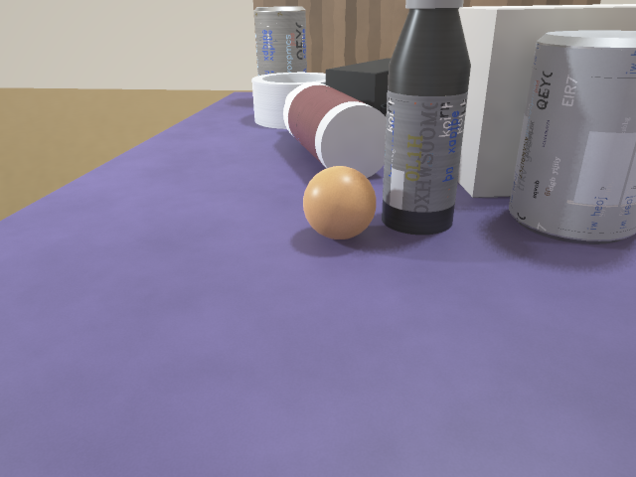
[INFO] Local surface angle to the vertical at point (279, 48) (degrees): 0°
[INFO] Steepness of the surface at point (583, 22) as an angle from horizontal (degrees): 90°
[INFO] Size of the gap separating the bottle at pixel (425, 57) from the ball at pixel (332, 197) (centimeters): 1 cm
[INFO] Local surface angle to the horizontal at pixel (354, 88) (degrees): 90°
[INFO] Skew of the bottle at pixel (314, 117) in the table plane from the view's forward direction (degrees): 16°
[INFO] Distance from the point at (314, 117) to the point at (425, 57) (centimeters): 14 cm
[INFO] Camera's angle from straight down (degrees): 64°
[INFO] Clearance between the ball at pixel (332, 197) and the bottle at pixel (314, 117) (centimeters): 7 cm
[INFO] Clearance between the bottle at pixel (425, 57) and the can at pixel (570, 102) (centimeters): 4 cm
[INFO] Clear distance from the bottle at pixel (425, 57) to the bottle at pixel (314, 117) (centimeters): 6 cm
